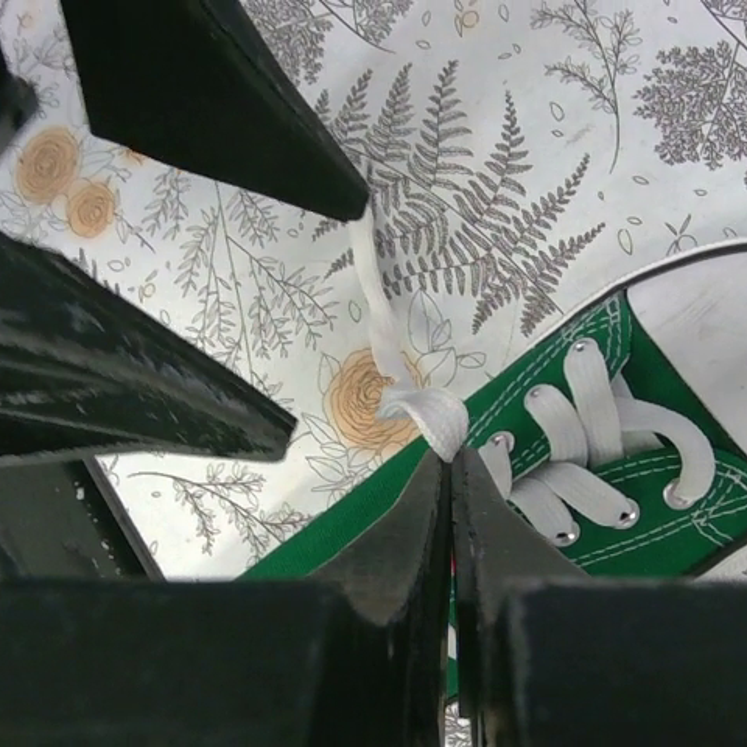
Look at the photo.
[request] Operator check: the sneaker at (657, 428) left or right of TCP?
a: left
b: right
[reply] b
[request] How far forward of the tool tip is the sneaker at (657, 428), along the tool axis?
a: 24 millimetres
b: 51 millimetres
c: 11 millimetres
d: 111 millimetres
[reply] a
